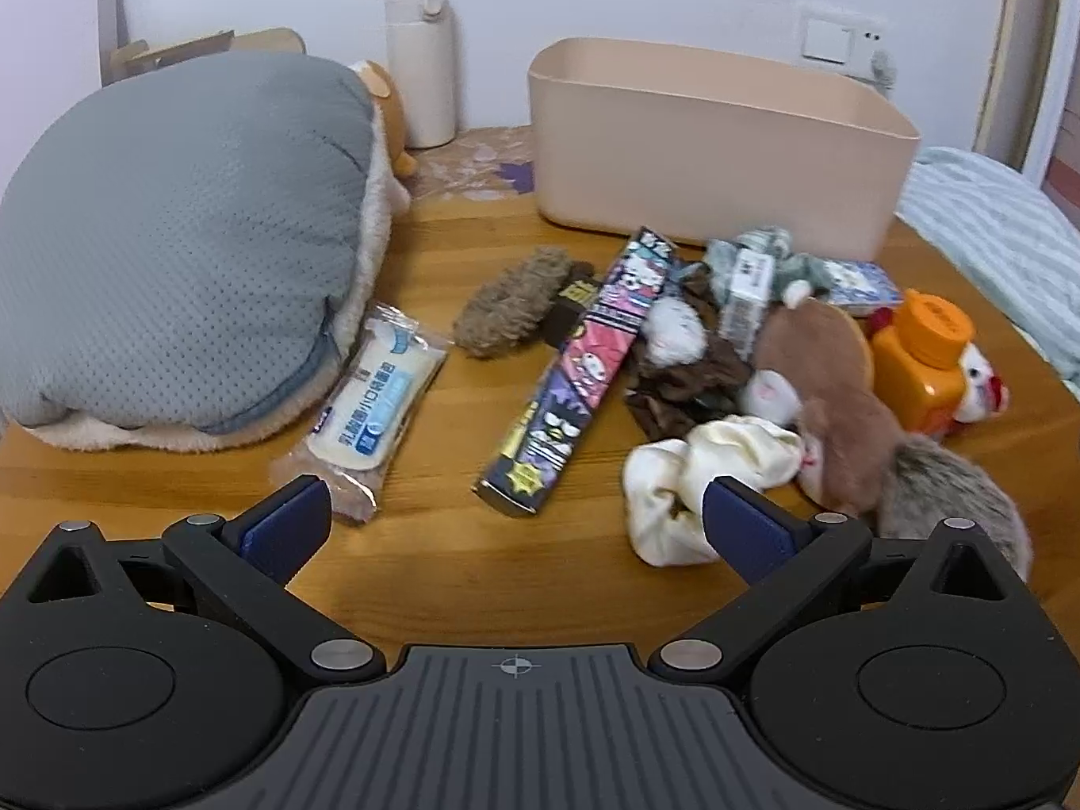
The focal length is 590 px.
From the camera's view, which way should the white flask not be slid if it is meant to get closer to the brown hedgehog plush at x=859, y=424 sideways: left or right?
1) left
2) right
1)
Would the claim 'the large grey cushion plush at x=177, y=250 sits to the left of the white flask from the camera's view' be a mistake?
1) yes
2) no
2)
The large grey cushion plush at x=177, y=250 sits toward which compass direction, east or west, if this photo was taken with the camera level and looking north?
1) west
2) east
1)
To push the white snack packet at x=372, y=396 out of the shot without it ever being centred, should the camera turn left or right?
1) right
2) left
1)
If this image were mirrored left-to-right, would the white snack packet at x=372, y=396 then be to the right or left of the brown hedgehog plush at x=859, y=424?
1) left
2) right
2)
